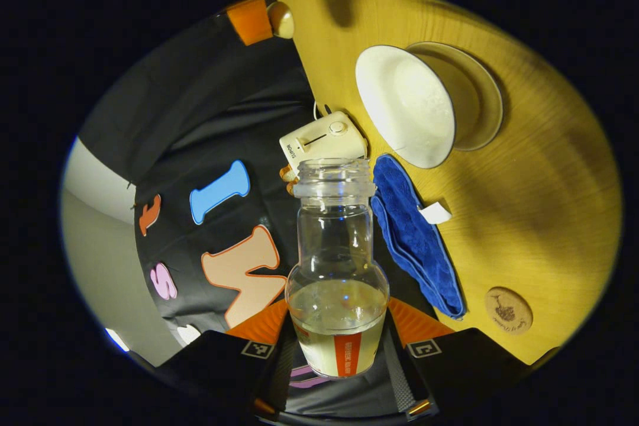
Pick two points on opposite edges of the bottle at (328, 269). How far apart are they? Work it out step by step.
Actual span ≈ 4.9 cm
Edges: (292, 269), (380, 269)
Span in pixels = 380 - 292 = 88 px
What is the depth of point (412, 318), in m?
0.095
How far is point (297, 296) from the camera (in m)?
0.093
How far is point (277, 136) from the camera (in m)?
0.486
